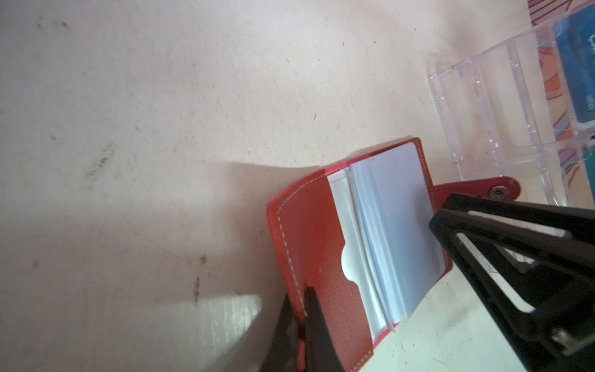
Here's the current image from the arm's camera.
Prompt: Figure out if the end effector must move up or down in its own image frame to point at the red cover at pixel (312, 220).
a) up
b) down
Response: a

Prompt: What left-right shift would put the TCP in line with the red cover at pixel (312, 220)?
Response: 0.7 centimetres right

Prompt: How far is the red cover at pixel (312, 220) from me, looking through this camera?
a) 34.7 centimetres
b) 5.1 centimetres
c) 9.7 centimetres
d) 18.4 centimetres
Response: c

